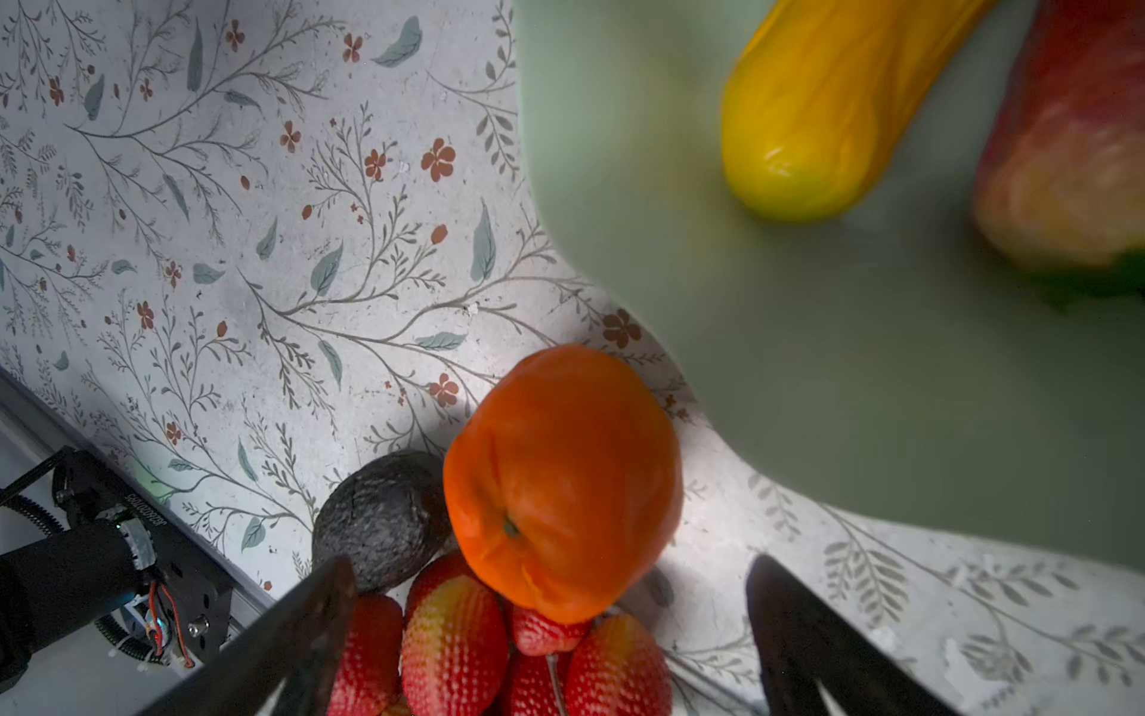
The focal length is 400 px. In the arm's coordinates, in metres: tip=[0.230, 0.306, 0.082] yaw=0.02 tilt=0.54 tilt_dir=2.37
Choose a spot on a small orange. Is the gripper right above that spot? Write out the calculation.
Small orange: pixel (562, 460)
Going straight down, the gripper lands at: (555, 567)
Error right in the image ≈ 0.000 m
Error up in the image ≈ 0.024 m
Image right, in the arm's axes = (cos(yaw), sin(yaw)) = (cos(0.02), sin(0.02)) = (1.000, 0.020)
Image up, in the arm's axes = (-sin(yaw), cos(yaw)) = (-0.020, 1.000)
Move = error right · image right + error up · image up = 0.000 · (1.000, 0.020) + 0.024 · (-0.020, 1.000) = (0.000, 0.024) m
Goal = tip + move = (0.230, 0.306) + (0.000, 0.024) = (0.230, 0.330) m
Length of the move = √(0.000² + 0.024²) = 0.024 m
Lined up (within 0.02 m)? 0.024 ≥ 0.02, so no
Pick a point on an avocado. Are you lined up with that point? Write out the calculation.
Avocado: pixel (383, 518)
Going straight down, the gripper lands at: (555, 567)
Error right in the image ≈ -0.078 m
Error up in the image ≈ -0.013 m (as if seen from straight overhead; perspective puts the point's pixel above the landing spot)
Image right, in the arm's axes = (cos(yaw), sin(yaw)) = (cos(0.02), sin(0.02)) = (1.000, 0.020)
Image up, in the arm's axes = (-sin(yaw), cos(yaw)) = (-0.020, 1.000)
Move = error right · image right + error up · image up = -0.078 · (1.000, 0.020) + (-0.013) · (-0.020, 1.000) = (-0.078, -0.015) m
Goal = tip + move = (0.230, 0.306) + (-0.078, -0.015) = (0.152, 0.291) m
Length of the move = √((-0.078)² + (-0.015)²) = 0.079 m
Lined up (within 0.02 m)? 0.079 ≥ 0.02, so no
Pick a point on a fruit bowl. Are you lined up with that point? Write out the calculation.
Fruit bowl: pixel (888, 371)
Going straight down, the gripper lands at: (555, 567)
Error right in the image ≈ 0.075 m
Error up in the image ≈ 0.045 m
Image right, in the arm's axes = (cos(yaw), sin(yaw)) = (cos(0.02), sin(0.02)) = (1.000, 0.020)
Image up, in the arm's axes = (-sin(yaw), cos(yaw)) = (-0.020, 1.000)
Move = error right · image right + error up · image up = 0.075 · (1.000, 0.020) + 0.045 · (-0.020, 1.000) = (0.074, 0.046) m
Goal = tip + move = (0.230, 0.306) + (0.074, 0.046) = (0.304, 0.352) m
Length of the move = √(0.074² + 0.046²) = 0.087 m
Lined up (within 0.02 m)? 0.087 ≥ 0.02, so no
